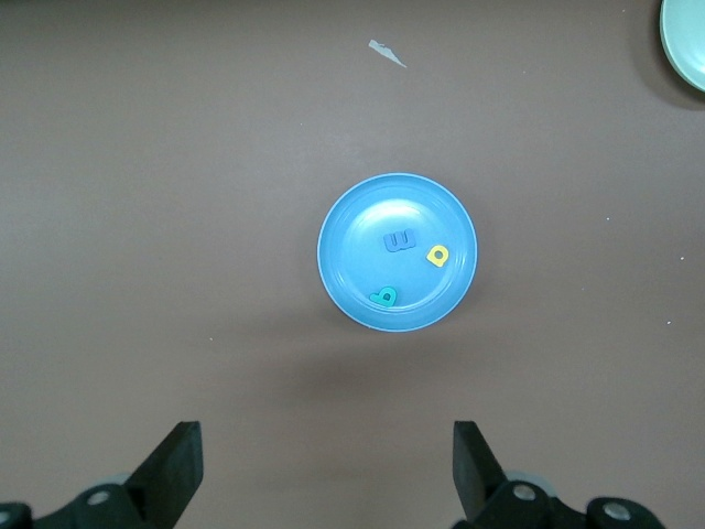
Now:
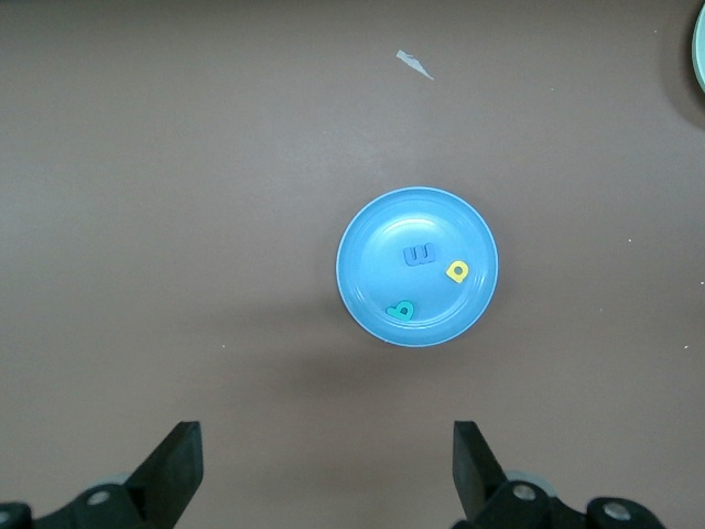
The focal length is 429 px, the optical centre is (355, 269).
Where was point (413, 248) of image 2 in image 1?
[393, 234]
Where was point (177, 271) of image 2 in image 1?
[163, 266]
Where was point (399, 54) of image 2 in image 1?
[371, 44]
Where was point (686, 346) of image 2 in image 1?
[670, 322]
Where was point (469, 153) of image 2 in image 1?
[445, 138]
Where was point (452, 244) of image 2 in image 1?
[431, 228]
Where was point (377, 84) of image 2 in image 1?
[351, 74]
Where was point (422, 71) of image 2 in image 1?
[395, 59]
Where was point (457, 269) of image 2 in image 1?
[438, 253]
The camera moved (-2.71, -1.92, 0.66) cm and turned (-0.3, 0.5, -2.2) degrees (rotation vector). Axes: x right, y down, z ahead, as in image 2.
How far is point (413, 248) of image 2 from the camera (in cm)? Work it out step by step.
Match in image 1: (393, 234)
Lens distortion: small
Corrected for the turn = (393, 234) rotated by (0.3, -0.5, 2.2) degrees = (391, 233)
Shift in x = 391 - 413 = -22 px
Pixels from centre = 391 - 355 = 36 px
Depth = (focal length · move right - pixels from centre · move ahead) / shift = (429 · (-2.71) - 36 · 0.66) / (-22) = (-1162.59 - 23.76) / (-22) = -1186.35 / (-22) = 53.9 cm
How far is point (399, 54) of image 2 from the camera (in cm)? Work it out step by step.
Match in image 1: (371, 44)
Lens distortion: small
Corrected for the turn = (371, 44) rotated by (0.3, -0.5, 2.2) degrees = (376, 42)
Shift in x = 376 - 399 = -23 px
Pixels from centre = 376 - 355 = 21 px
Depth = (focal length · move right - pixels from centre · move ahead) / shift = (429 · (-2.71) - 21 · 0.66) / (-23) = (-1162.59 - 13.86) / (-23) = -1176.45 / (-23) = 51.1 cm
